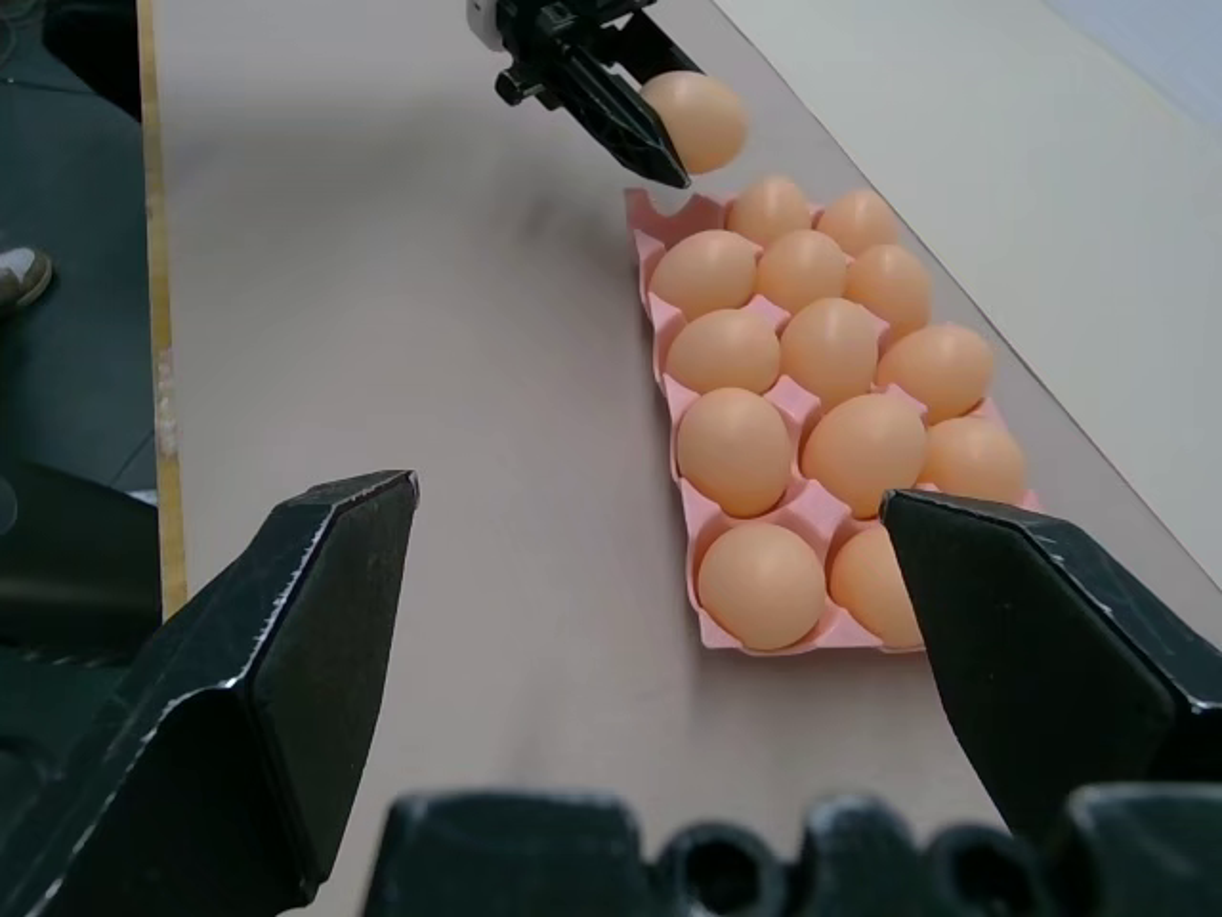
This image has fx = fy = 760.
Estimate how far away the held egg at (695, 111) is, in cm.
32.7
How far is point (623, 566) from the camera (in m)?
0.26
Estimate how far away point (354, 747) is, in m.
0.08
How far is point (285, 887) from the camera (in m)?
0.07
